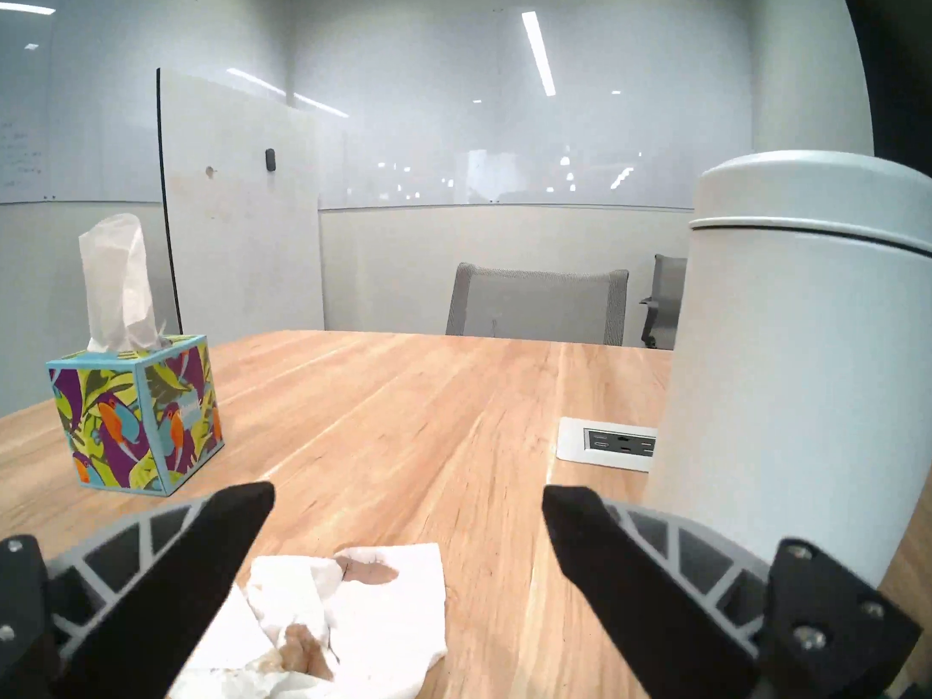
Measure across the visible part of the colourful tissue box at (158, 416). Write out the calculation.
Physical size: about 14.7 cm
Endpoints: (65, 433), (216, 407)
Size in the image = sqrt((216 - 65)^2 + (433 - 407)^2) = 153 px
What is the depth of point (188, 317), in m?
2.02
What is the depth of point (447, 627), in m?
0.24
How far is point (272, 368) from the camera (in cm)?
76.8
